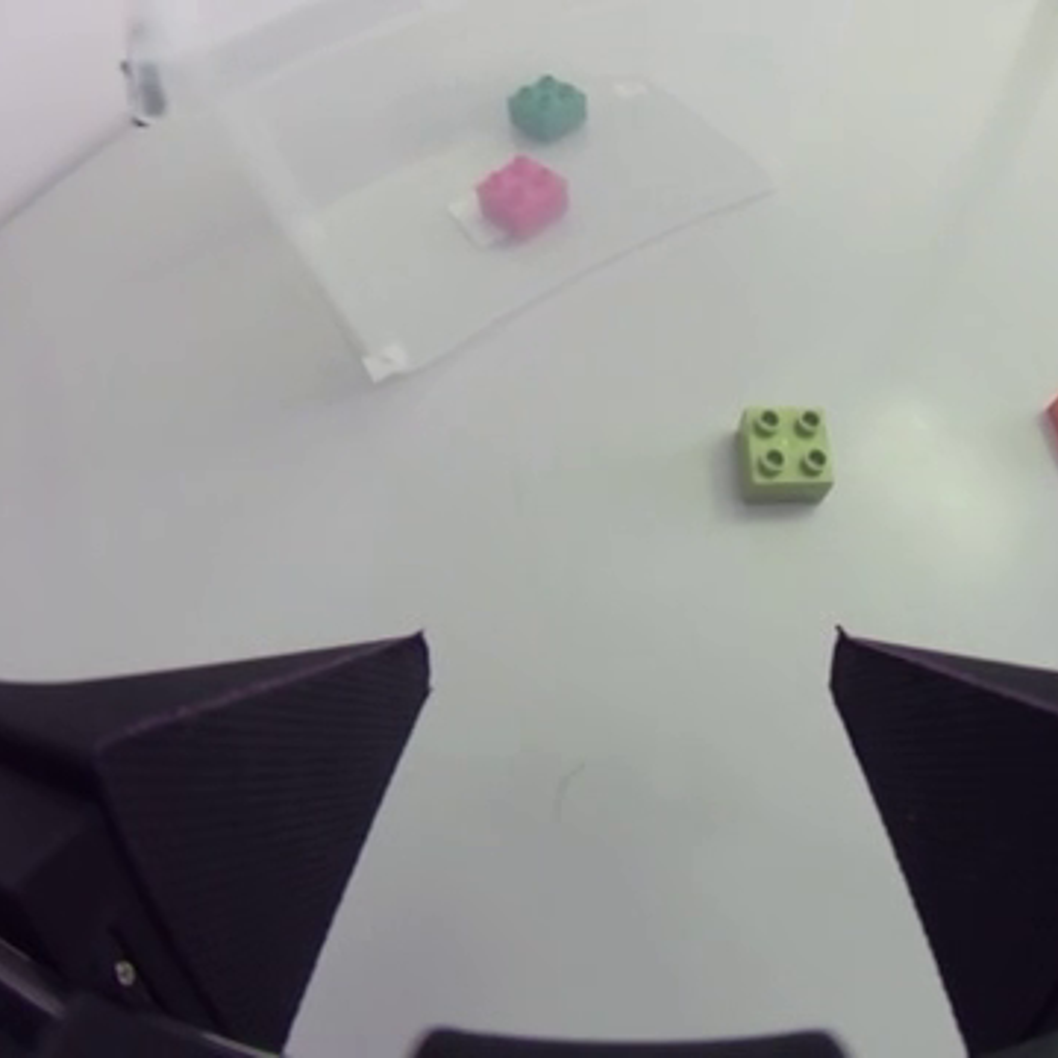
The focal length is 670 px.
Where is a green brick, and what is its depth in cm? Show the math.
Pixel: (786, 451)
Edges: (784, 407), (784, 501)
Apparent size = 501 - 407 = 94 px
Actual size ≈ 3.5 cm
Depth = focal length * actual size / apparent size = 670 * 3.5 / 94 = 24.9 cm
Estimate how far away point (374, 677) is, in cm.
8.7
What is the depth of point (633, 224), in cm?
31.0
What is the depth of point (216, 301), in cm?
29.1
